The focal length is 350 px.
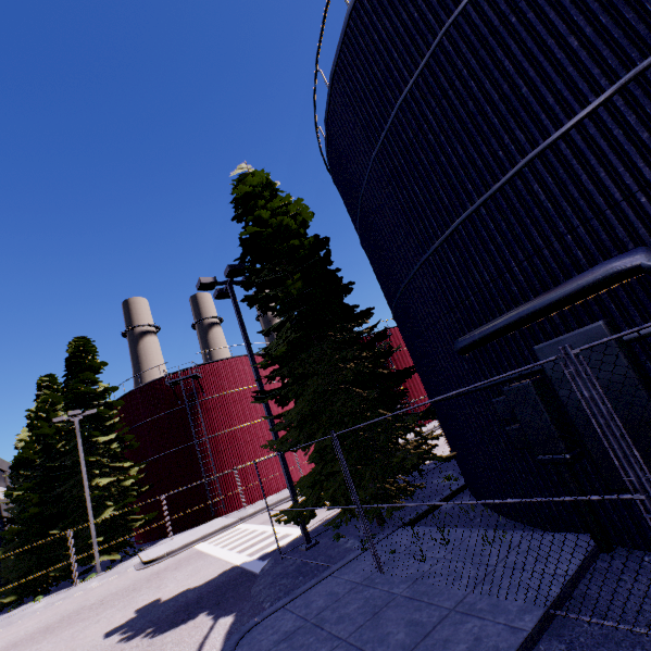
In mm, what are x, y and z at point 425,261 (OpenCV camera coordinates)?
(2319, -1480, 8057)

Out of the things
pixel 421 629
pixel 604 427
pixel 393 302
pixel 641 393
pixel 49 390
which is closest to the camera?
pixel 604 427

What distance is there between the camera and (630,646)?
3700 mm

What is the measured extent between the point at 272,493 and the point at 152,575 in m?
12.9

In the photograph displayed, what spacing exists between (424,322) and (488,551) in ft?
16.4

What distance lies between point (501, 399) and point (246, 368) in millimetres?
27575

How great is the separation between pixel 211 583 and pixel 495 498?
986 centimetres

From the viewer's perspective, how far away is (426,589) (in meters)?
5.97

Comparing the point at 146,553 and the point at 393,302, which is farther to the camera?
the point at 146,553

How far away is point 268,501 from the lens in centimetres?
2556

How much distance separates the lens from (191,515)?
88.1 feet

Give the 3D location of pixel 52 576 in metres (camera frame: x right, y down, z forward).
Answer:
(-17.63, 16.25, 22.49)

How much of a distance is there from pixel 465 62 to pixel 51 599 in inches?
1162

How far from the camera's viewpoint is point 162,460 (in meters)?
28.3

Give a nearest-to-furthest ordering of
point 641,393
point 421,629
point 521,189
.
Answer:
point 641,393, point 421,629, point 521,189

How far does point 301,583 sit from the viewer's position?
8684 millimetres

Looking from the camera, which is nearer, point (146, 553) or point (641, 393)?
point (641, 393)

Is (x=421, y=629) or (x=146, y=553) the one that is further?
(x=146, y=553)

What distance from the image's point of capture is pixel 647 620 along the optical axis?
155 inches

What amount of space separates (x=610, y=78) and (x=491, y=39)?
2119 millimetres

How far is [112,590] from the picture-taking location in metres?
16.2

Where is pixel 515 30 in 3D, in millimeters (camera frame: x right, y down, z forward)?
(3028, -4683, 5552)

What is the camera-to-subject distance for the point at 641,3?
14.6 feet
